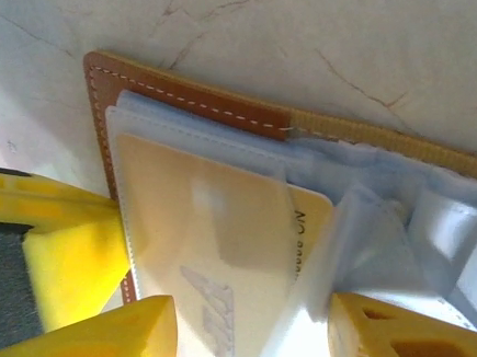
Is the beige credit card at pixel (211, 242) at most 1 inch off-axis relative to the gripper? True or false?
true
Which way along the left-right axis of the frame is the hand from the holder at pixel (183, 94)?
right
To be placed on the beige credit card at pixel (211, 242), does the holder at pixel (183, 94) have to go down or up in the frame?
down
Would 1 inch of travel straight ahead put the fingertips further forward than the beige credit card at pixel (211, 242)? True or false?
true
